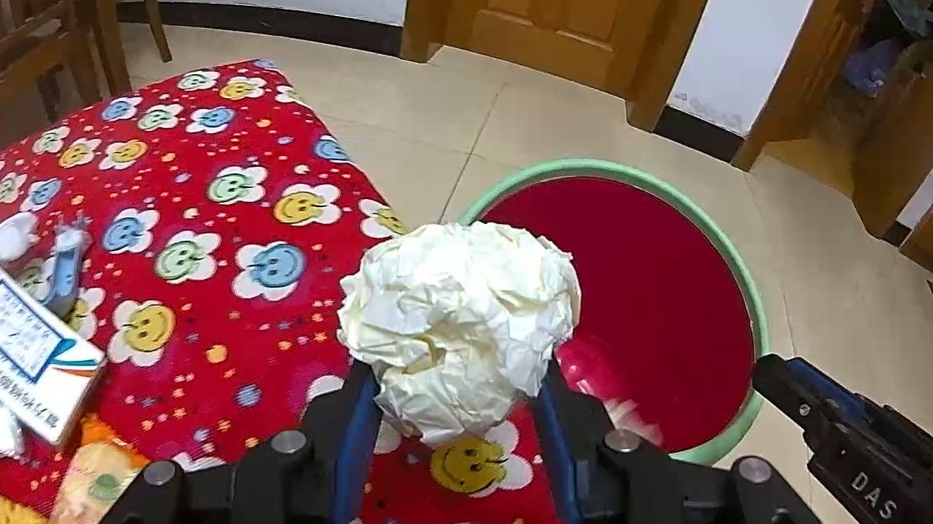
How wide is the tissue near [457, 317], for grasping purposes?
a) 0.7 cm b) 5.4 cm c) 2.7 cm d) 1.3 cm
b
